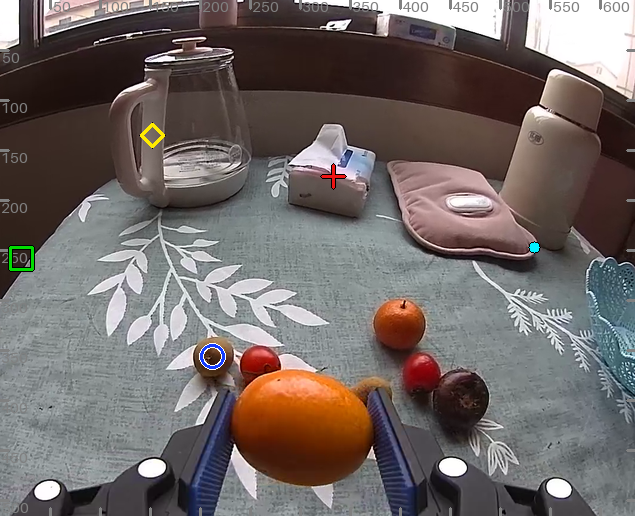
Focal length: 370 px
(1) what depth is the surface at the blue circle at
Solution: 22 centimetres.
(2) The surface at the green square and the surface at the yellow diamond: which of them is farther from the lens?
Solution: The surface at the green square.
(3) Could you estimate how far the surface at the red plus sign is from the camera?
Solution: 42 centimetres.
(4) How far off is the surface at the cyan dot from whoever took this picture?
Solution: 39 centimetres.
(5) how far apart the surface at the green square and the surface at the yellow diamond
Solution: 56 centimetres.
